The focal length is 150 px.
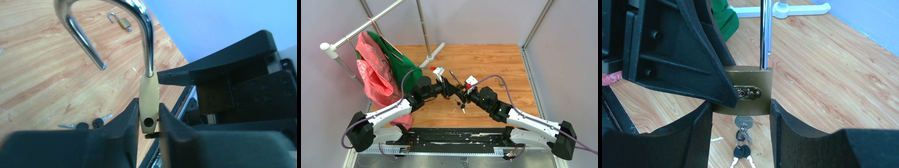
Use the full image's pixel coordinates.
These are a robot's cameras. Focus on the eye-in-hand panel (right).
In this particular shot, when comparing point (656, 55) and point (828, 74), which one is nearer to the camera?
point (656, 55)

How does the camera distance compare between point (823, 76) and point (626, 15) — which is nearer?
point (626, 15)

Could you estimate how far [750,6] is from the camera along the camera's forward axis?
547mm

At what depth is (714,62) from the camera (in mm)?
112

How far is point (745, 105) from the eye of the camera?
0.136 metres

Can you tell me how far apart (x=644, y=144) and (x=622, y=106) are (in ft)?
1.284

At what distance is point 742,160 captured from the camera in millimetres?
311

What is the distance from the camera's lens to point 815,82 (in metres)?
0.418

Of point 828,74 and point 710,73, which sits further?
point 828,74

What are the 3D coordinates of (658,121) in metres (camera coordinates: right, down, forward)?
(-0.201, 0.085, 0.332)

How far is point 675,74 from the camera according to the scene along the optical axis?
0.388 feet

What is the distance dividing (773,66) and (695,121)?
36.4 cm

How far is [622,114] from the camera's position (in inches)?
13.23

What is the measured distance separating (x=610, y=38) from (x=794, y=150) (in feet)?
0.398

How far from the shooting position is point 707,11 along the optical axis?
125 millimetres

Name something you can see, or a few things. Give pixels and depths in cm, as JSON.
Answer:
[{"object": "lock", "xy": [753, 80], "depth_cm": 12.9}]

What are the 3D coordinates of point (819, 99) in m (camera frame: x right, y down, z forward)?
(0.185, 0.044, 0.393)

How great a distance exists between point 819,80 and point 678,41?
0.401 meters
